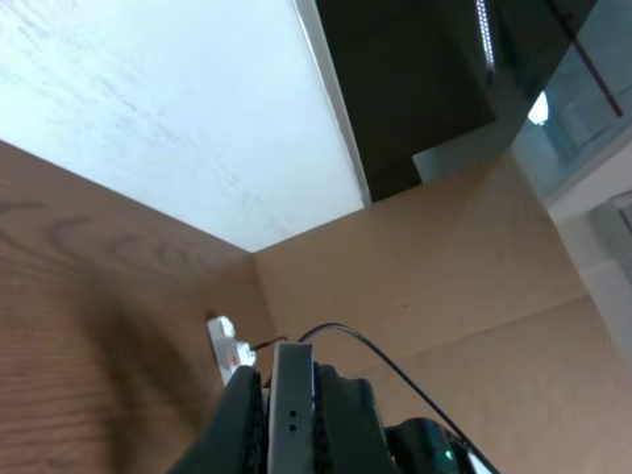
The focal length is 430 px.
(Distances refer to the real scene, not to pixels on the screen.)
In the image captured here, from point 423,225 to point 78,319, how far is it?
890 millimetres

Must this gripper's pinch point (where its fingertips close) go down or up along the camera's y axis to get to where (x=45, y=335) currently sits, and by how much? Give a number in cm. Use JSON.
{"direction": "down", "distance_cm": 6.6}

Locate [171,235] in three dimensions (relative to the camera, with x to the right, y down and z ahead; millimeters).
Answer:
(-271, -4, 786)

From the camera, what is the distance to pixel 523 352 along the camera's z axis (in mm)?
1042

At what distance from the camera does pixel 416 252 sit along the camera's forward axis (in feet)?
3.758

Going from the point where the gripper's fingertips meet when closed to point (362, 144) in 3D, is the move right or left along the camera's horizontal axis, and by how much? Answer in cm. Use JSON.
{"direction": "right", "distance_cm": 10.2}

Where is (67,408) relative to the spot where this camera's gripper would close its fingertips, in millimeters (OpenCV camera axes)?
(-241, 138, 315)

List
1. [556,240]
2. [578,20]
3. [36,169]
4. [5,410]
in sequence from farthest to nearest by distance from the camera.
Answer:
1. [556,240]
2. [578,20]
3. [36,169]
4. [5,410]

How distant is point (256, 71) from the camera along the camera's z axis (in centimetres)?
50.2

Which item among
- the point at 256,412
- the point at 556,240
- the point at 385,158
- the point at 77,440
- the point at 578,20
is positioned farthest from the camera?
the point at 556,240

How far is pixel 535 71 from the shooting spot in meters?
0.917

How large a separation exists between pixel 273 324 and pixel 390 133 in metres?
0.615

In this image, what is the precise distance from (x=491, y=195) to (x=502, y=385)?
467mm

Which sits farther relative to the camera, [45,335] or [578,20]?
[578,20]

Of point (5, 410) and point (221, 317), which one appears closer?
point (5, 410)

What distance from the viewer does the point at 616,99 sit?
2.791 meters

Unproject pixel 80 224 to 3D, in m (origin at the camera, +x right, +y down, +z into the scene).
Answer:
(-0.306, -0.016, 0.536)

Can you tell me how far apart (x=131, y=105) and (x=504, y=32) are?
25.39 inches

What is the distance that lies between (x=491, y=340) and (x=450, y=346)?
0.316ft

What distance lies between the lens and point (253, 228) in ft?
3.395

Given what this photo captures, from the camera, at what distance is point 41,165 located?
503 mm

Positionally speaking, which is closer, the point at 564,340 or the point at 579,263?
the point at 564,340

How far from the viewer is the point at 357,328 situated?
1.143 meters

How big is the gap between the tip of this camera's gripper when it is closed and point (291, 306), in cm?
111.5

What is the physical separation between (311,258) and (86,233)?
0.729 meters

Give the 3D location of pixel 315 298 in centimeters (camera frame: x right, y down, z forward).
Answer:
(-0.4, 16.9, 118.6)

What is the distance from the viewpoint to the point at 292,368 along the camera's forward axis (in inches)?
3.41
